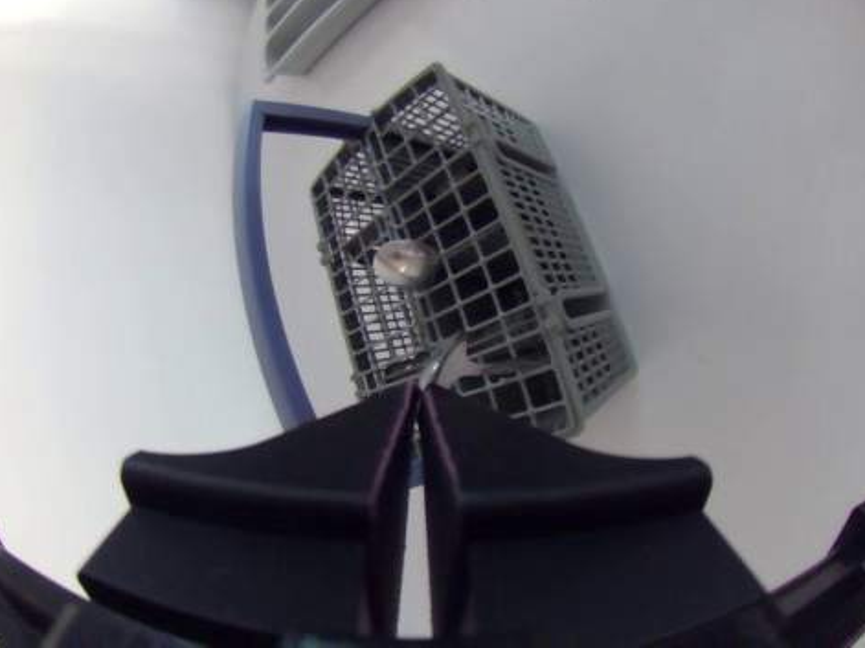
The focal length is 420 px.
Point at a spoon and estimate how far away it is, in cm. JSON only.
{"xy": [403, 263], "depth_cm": 21.3}
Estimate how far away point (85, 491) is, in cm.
36.4
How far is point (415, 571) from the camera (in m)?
0.410
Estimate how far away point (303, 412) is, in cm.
15.6
